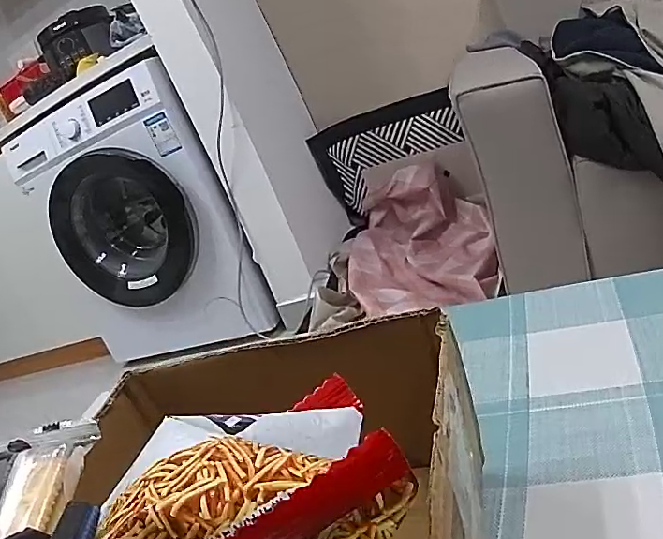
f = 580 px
### quick check: point x=495, y=530 or point x=34, y=310 closer to cam?
Point x=495, y=530.

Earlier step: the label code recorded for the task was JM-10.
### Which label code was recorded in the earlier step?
JM-10

### In three-dimensional space, how far apart are the crinkly chip bag at x=241, y=525 and point x=613, y=268?
1325 millimeters.

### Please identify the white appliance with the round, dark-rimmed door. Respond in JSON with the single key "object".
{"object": "washing machine"}

### Is it the case that point x=606, y=336 lies farther from the camera than the crinkly chip bag at x=241, y=525?
Yes.

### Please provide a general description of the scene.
An open cardboard box holding snack packaging stands in the foreground, beside a surface covered with a teal and white checked cloth. Behind it, a white front-loading washing machine is on the left and a light grey sofa with dark clothing on it is on the right. A pink patterned fabric lies between them, near a black and white patterned item against the wall.

### I'd like the distance from the camera to point x=655, y=141.
1032 millimeters.

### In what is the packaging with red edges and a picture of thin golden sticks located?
In the open cardboard box

